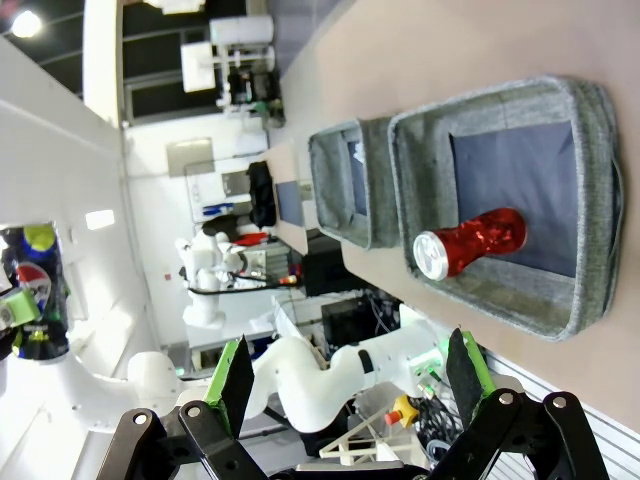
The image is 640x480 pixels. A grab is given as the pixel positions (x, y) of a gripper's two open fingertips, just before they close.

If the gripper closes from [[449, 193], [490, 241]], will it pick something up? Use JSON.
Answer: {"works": false, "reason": "misses"}

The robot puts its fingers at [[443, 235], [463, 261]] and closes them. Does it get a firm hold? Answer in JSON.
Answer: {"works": false, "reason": "too_narrow"}

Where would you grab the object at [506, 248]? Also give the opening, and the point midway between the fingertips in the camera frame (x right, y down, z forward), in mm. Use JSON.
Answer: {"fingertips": [[445, 216], [460, 284]], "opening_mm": 71, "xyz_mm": [138, 2, 357]}

